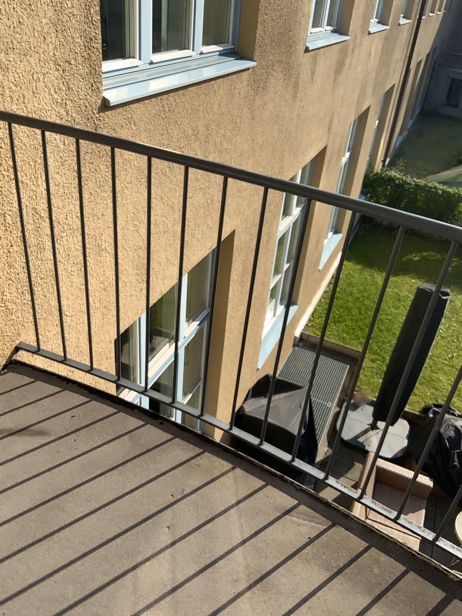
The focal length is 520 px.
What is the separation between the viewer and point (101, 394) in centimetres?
205

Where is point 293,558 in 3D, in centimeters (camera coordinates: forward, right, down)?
(157, 19, 77)

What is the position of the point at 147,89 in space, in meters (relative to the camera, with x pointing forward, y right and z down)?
(2.58, -0.43, -1.09)

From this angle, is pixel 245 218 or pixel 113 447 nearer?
pixel 113 447

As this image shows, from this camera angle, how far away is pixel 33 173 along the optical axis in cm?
200

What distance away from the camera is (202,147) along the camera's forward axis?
11.0 feet

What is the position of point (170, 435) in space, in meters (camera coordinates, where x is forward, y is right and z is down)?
(1.93, -0.23, 0.48)

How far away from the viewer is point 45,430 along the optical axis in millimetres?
1896

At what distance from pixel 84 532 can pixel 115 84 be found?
1.97m

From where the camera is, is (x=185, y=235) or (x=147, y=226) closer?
(x=147, y=226)

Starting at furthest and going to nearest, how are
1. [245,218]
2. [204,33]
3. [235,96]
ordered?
[245,218] > [235,96] > [204,33]

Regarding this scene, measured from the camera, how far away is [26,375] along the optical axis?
2121 millimetres

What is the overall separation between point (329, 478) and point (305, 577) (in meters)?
0.34

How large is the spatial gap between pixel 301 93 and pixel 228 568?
14.2ft

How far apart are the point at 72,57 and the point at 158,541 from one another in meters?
1.79

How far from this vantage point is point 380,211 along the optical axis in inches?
50.6

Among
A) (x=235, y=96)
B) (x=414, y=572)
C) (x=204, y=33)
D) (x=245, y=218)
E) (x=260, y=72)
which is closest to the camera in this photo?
(x=414, y=572)

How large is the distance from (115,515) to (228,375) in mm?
576

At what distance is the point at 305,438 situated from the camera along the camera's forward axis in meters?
1.77

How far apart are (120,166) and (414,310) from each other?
1.85 metres

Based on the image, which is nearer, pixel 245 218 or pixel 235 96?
pixel 235 96

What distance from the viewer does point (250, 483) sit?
1780mm

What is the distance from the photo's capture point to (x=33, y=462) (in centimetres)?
178
